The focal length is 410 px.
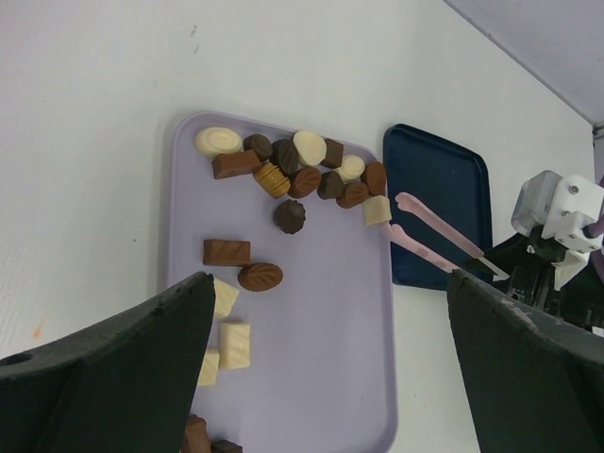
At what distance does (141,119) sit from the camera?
1.054 feet

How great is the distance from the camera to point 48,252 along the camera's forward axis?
278mm

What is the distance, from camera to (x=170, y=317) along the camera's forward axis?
0.111 meters

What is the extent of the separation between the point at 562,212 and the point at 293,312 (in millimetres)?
223

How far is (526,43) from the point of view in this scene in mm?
646

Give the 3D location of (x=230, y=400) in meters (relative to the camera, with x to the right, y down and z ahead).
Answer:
(-0.055, 0.135, 0.320)

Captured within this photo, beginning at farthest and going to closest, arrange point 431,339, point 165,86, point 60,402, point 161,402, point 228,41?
point 431,339
point 228,41
point 165,86
point 161,402
point 60,402

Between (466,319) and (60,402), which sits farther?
(466,319)

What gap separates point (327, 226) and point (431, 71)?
11.12 inches

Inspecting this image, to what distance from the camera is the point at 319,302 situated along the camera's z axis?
0.376 meters

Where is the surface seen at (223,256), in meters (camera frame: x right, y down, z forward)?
(-0.061, 0.023, 0.324)

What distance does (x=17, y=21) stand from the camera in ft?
0.950

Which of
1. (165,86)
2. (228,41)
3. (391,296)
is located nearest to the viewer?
(165,86)

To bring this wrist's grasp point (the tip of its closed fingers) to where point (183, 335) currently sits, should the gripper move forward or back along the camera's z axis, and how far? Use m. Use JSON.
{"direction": "back", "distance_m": 0.029}

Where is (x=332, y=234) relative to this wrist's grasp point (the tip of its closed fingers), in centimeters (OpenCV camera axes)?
(2.0, -1.1, 24.7)

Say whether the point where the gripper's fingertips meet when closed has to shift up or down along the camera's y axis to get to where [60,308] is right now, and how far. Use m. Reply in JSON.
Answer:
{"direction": "down", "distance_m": 0.034}

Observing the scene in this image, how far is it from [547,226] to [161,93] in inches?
11.76

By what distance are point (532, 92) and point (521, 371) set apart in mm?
727

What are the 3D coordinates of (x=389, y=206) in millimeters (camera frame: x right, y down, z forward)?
(89, -21, 409)

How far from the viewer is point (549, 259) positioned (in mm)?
254

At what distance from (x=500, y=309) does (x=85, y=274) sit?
271 millimetres

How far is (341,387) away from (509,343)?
308 millimetres

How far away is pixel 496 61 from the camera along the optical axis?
618mm

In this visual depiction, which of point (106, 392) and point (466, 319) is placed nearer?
point (106, 392)

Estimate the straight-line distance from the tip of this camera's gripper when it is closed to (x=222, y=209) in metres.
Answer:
0.209

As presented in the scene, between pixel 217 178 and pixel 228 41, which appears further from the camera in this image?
pixel 228 41

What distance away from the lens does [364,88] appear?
1.486ft
